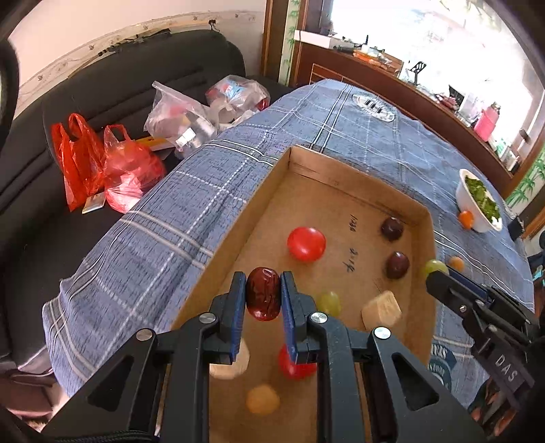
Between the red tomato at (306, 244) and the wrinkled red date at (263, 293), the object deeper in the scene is the red tomato.
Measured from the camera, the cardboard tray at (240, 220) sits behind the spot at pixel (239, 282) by 7.0 cm.
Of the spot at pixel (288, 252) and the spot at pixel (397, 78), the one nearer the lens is the spot at pixel (288, 252).
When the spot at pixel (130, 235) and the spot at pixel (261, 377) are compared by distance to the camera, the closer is the spot at pixel (261, 377).
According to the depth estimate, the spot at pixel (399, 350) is 5.3 cm from the camera.
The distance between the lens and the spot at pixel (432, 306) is 14.4 cm.
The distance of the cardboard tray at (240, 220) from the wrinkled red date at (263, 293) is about 8.4 cm.
